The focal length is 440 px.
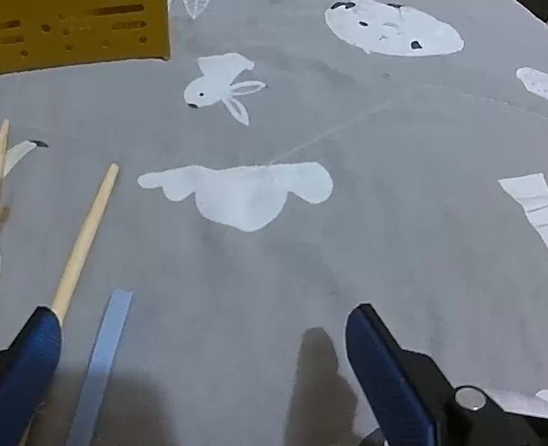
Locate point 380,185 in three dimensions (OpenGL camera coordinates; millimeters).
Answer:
(47, 16, -189)

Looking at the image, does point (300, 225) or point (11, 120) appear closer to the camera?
point (300, 225)

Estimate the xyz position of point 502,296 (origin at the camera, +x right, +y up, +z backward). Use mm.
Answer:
(92, -30, -157)

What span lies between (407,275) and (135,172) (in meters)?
0.118

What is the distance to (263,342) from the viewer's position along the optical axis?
0.138 meters

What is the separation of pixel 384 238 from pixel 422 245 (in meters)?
0.016

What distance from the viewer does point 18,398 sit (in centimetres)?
7.6

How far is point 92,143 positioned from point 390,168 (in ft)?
0.454

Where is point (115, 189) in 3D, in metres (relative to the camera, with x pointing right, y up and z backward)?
(-0.065, 0.013, -0.171)

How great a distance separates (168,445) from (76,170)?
122mm

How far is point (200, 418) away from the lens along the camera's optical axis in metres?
0.119

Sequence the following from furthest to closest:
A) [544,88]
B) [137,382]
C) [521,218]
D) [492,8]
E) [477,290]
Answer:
[492,8] → [544,88] → [521,218] → [477,290] → [137,382]

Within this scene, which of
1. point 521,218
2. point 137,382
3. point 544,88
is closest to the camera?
point 137,382

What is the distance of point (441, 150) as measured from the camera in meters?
0.209

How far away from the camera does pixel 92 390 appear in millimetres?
119

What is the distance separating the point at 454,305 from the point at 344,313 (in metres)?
0.044

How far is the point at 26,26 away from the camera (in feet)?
0.675

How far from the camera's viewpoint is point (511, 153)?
0.708 feet

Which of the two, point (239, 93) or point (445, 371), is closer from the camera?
point (445, 371)

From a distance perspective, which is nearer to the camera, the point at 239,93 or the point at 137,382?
the point at 137,382

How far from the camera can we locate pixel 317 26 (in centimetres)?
28.1

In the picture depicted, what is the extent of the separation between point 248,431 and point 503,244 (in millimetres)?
131

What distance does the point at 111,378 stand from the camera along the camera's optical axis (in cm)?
12.3
